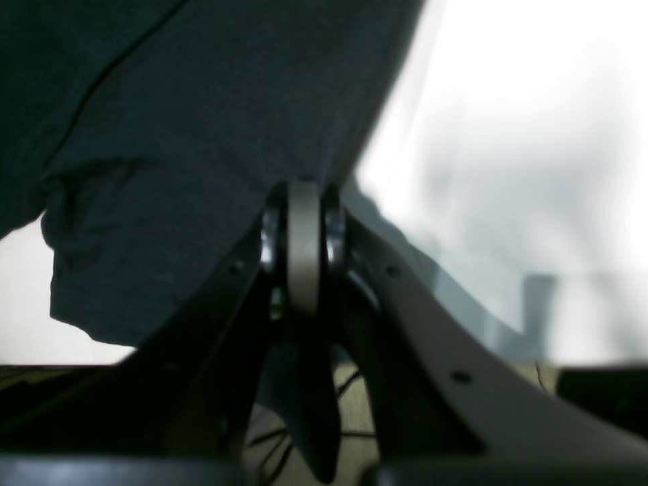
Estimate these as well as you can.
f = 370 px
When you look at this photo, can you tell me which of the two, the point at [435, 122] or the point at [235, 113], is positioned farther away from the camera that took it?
point at [235, 113]

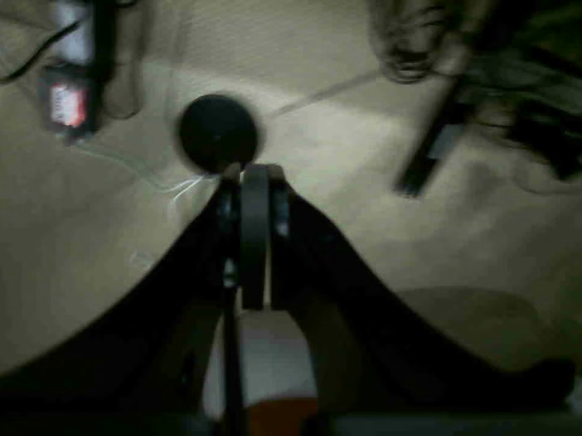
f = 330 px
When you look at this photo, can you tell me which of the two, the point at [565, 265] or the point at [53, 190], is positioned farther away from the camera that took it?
point at [565, 265]

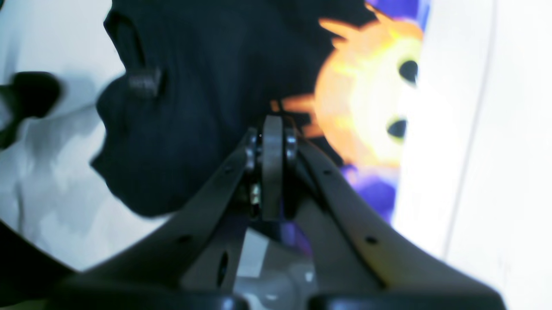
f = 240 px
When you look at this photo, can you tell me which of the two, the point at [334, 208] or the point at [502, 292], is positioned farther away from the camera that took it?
point at [502, 292]

